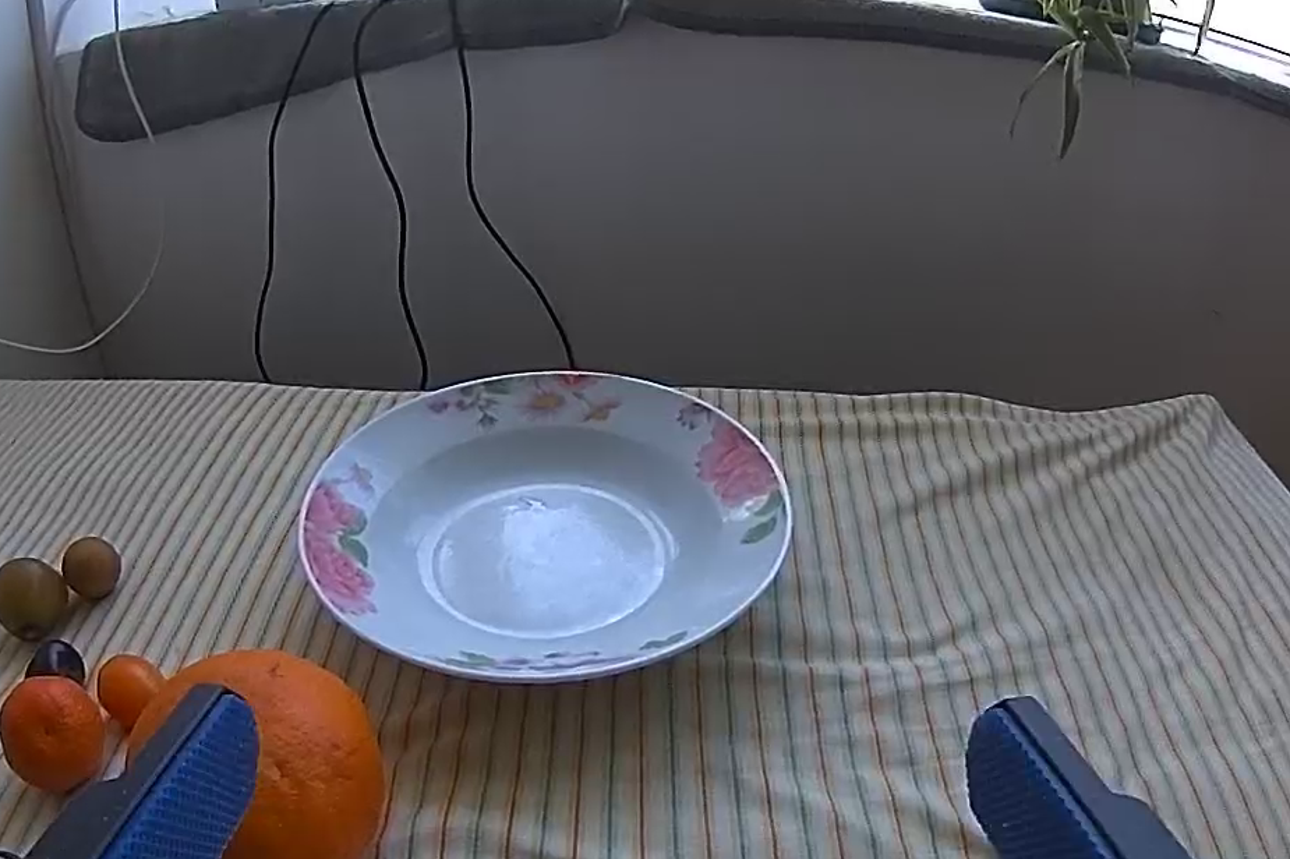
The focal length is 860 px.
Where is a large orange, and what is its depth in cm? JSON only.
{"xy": [310, 823], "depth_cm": 18.2}
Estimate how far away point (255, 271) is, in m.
0.564
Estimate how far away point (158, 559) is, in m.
0.323
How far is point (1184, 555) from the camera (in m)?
0.307
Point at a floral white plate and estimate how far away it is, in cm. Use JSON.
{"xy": [527, 526], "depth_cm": 33.5}
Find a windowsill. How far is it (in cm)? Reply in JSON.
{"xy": [201, 67], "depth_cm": 50.3}
